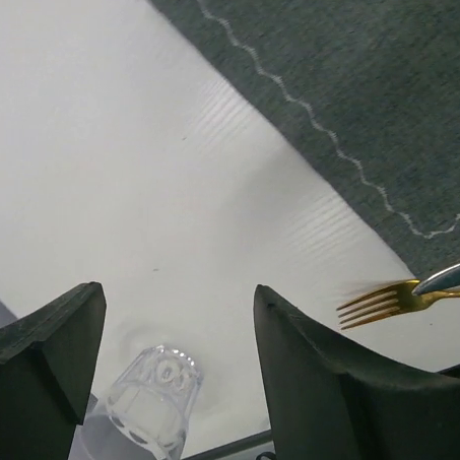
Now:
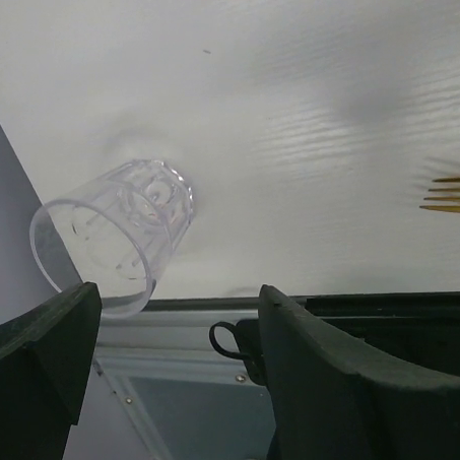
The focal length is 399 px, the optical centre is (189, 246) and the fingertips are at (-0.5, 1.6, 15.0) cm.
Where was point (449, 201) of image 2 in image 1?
[361, 316]
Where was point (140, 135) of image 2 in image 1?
[142, 332]
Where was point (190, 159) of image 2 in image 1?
[182, 339]
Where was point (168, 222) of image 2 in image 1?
[181, 389]
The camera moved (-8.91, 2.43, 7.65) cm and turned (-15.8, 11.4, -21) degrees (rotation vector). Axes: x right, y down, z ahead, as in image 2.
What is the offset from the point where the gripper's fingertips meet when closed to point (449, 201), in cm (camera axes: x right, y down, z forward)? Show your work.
In image 1: (361, 316)
Lens distortion: small
With the camera's turn undone = (361, 316) rotated by (15.8, -11.4, 21) degrees = (258, 245)
Parallax in x = 258 - 449 = -191 px
Pixels from centre = 258 - 189 = 69 px
Depth = (focal length · move right - pixels from centre · move ahead) / parallax = (399 · (-8.91) - 69 · 7.65) / (-191) = (-3555.09 - 527.85) / (-191) = -4082.94 / (-191) = 21.4 cm
Right of the camera ≈ 14.1 cm
Down from the camera ≈ -2.4 cm
From the fingertips = (right, down, depth) - fingertips = (14.1, -2.4, 21.4) - (-0.5, 1.6, 15.0) = (14.6, -4.0, 6.4) cm
Between the fingers? no
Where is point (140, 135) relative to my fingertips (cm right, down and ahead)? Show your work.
In image 1: (142, 332)
Lens distortion: small
With the camera's turn undone = (142, 332) rotated by (15.8, -11.4, 21) degrees = (52, 186)
Parallax in x = 52 - 140 = -88 px
Pixels from centre = 52 - 189 = -137 px
Depth = (focal length · move right - pixels from centre · move ahead) / parallax = (399 · (-8.91) - (-137) · 7.65) / (-88) = (-3555.09 - (-1048.05)) / (-88) = -2507.04 / (-88) = 28.5 cm
Right of the camera = (x - centre x) · depth / focal length = (140 - 189) · 28.5 / 399 = -3.5 cm
Down from the camera = (y - centre y) · depth / focal length = (135 - 246) · 28.5 / 399 = -7.9 cm
From the fingertips = (right, down, depth) - fingertips = (-3.5, -7.9, 28.5) - (-0.5, 1.6, 15.0) = (-3.0, -9.5, 13.5) cm
Between the fingers? no
